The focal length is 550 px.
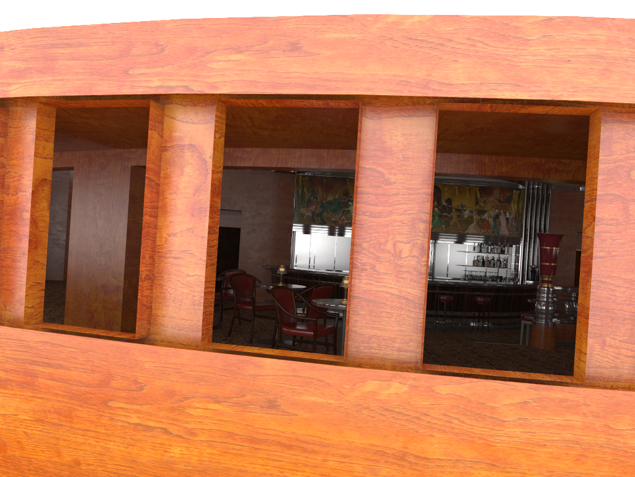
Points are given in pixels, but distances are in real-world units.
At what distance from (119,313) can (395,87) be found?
4851 millimetres

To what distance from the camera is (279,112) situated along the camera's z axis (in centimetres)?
424

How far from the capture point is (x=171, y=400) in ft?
10.4

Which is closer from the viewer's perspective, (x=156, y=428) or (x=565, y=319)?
(x=156, y=428)

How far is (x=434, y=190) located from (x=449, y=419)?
1265 cm

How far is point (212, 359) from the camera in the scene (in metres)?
3.12

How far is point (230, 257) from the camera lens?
27932mm

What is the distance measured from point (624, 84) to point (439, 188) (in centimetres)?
1238

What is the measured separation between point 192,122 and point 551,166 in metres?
3.72

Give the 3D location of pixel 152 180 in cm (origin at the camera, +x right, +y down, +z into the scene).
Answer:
(-101, -40, 337)

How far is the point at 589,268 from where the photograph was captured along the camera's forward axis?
290 cm

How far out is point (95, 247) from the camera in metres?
6.78

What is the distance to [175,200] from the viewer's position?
11.2 feet

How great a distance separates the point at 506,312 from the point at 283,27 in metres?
11.1

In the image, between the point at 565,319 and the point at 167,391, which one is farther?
the point at 565,319

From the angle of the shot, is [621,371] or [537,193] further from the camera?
[537,193]

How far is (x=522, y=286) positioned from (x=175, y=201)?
10.8 metres

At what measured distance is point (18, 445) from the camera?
11.3ft

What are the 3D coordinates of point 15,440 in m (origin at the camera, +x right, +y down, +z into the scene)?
(-1.90, 1.22, 3.46)

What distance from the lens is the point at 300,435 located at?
9.86 feet

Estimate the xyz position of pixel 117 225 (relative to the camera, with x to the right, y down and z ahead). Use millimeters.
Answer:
(-2403, -245, 6607)

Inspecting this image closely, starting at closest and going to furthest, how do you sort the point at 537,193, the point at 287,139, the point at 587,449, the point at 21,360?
the point at 587,449, the point at 21,360, the point at 287,139, the point at 537,193

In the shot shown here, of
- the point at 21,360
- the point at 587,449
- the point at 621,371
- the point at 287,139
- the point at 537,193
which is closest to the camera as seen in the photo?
the point at 587,449
